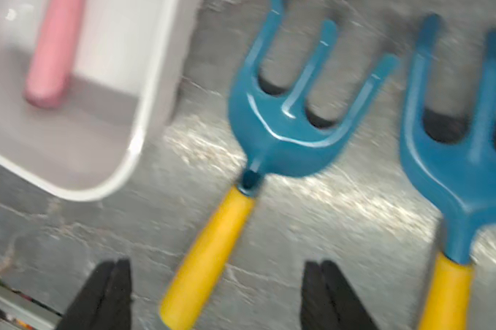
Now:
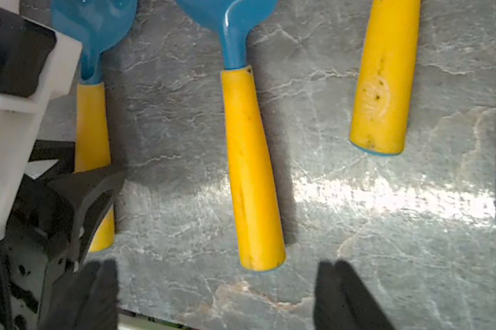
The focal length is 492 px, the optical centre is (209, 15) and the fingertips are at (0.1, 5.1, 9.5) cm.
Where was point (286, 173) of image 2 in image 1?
out of view
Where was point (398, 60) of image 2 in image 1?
out of view
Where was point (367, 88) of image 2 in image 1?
out of view
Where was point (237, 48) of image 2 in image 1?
[465, 239]
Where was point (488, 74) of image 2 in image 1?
out of view
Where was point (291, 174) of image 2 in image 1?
out of view
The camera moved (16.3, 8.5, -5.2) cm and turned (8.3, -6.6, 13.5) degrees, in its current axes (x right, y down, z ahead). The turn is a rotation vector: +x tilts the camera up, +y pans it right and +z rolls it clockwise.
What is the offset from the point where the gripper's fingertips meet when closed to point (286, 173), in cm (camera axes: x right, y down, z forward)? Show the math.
In image 1: out of view, so can't triangulate
Estimated depth: about 27.4 cm
Right of the camera: about 4.3 cm
Down from the camera: about 8.2 cm
Offset = (right, down, depth) - fingertips = (4.3, 8.2, 27.4) - (0.1, 5.1, 9.5) = (4.2, 3.1, 17.9) cm
Between the fingers? no
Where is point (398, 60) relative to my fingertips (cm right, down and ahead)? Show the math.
In image 1: out of view, so can't triangulate
Estimated depth: about 22.3 cm
Right of the camera: about 8.5 cm
Down from the camera: about 1.9 cm
Offset = (right, down, depth) - fingertips = (8.5, 1.9, 22.3) - (0.1, 5.1, 9.5) = (8.4, -3.2, 12.8) cm
Between the fingers? no
